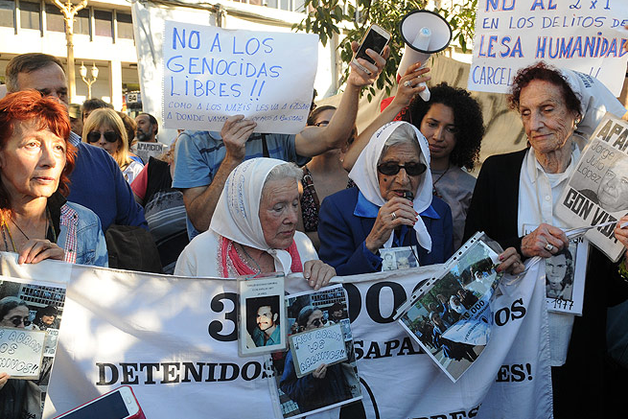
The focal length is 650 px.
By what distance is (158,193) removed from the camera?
3977 millimetres

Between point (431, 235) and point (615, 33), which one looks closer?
point (431, 235)

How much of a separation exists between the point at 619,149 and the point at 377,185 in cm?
102

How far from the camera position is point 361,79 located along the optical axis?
3291 millimetres

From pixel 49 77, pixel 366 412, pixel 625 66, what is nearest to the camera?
pixel 366 412

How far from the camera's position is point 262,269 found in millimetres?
2743

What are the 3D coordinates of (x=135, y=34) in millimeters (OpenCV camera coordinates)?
(-1764, -1735, 6391)

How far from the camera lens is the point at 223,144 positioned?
333cm

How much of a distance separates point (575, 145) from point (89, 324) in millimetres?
2240

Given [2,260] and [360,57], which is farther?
[360,57]

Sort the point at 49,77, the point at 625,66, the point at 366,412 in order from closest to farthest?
the point at 366,412 < the point at 49,77 < the point at 625,66

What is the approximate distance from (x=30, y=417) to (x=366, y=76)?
214 cm

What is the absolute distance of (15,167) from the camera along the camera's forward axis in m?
2.34

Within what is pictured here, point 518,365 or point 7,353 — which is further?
point 518,365

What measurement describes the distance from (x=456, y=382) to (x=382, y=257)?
58 centimetres

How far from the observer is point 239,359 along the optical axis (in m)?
2.49

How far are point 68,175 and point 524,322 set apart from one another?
2.02 metres

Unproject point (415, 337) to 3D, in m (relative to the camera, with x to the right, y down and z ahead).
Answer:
(0.39, 0.49, 2.53)

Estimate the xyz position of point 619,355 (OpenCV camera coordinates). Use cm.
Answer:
(144, 69, 310)

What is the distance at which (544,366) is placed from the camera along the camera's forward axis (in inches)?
109

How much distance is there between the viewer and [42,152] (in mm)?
2369

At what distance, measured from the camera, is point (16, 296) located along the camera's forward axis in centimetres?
220

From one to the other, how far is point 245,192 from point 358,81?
3.29 ft
